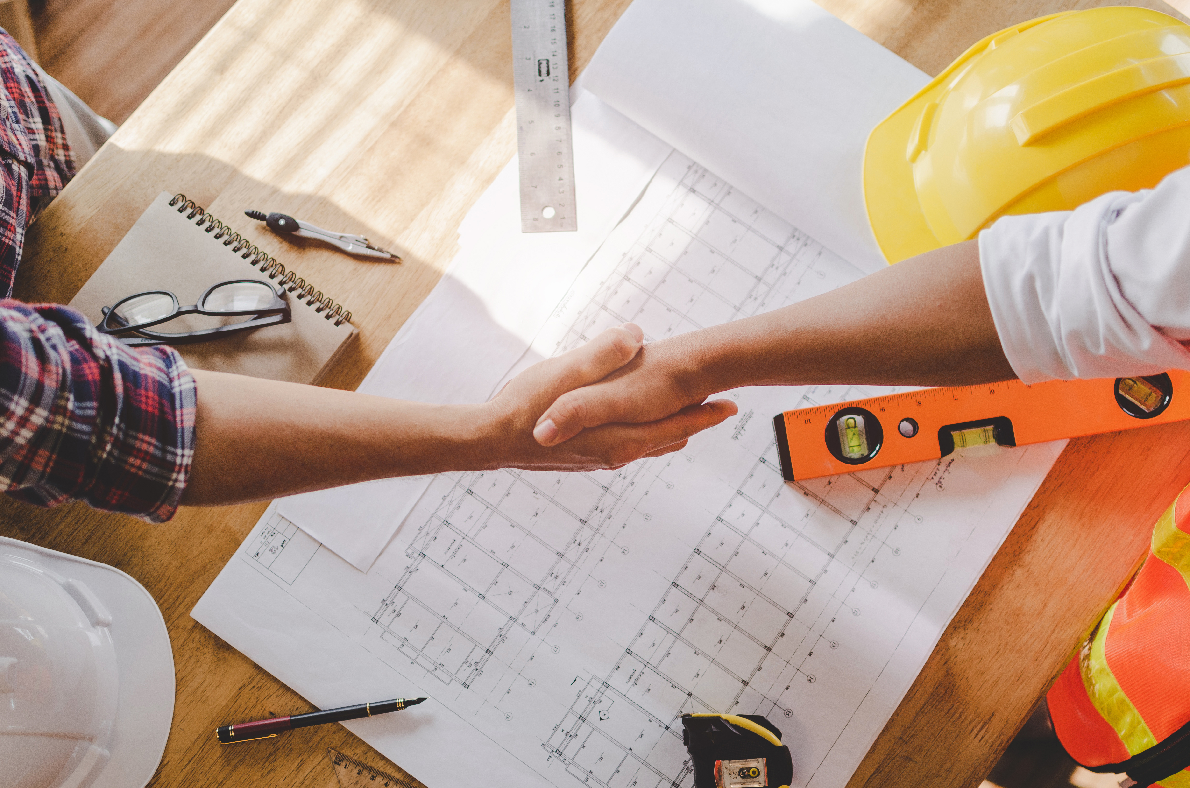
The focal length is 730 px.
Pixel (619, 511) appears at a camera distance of 49.8 cm.
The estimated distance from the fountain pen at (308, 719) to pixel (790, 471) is 35.6 cm.
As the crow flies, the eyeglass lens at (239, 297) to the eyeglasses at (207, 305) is 2.1 cm.
